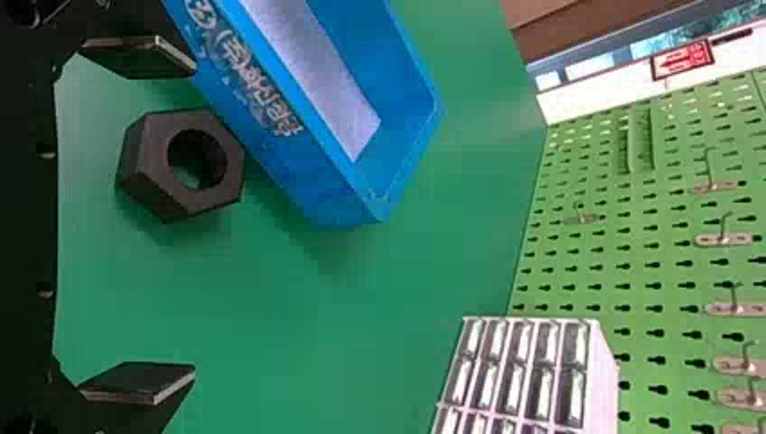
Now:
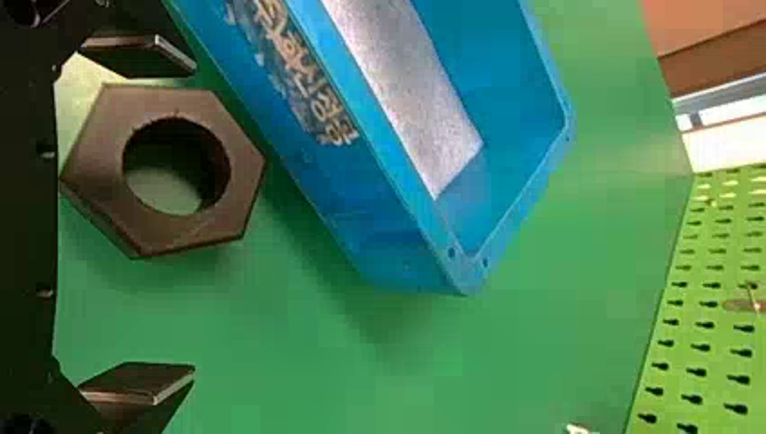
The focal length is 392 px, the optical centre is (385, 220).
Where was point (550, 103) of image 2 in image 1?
[422, 91]
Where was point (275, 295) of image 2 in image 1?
[255, 240]
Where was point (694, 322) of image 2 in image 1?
[546, 237]
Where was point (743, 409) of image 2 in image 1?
[572, 288]
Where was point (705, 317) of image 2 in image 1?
[553, 232]
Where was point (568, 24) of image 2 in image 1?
[437, 17]
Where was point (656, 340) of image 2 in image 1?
[523, 254]
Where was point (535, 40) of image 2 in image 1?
[408, 49]
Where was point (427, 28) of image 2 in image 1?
[331, 39]
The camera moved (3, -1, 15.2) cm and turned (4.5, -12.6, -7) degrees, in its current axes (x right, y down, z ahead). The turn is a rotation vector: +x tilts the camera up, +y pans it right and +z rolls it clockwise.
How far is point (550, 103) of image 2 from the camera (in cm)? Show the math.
In image 1: (422, 91)
Lens distortion: small
Corrected for the turn = (422, 91) rotated by (-4.5, 12.6, 7) degrees = (525, 130)
Shift in y = 130 - 103 = 27 px
Pixels from centre = 130 - 220 = -90 px
Depth = (focal length * move down - pixels from centre * move ahead) / shift = (392 * (-1) - (-90) * 15.2) / 27 = (-392 - (-1368)) / 27 = 976 / 27 = 36.1 cm
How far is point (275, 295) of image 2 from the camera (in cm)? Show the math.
In image 1: (255, 240)
Lens distortion: small
Corrected for the turn = (255, 240) rotated by (-4.5, 12.6, 7) degrees = (342, 259)
Shift in x = 342 - 275 = 67 px
Pixels from centre = 342 - 385 = -43 px
Depth = (focal length * move right - pixels from centre * move ahead) / shift = (392 * 3 - (-43) * 15.2) / 67 = (1176 - (-653.6)) / 67 = 1829.6 / 67 = 27.3 cm
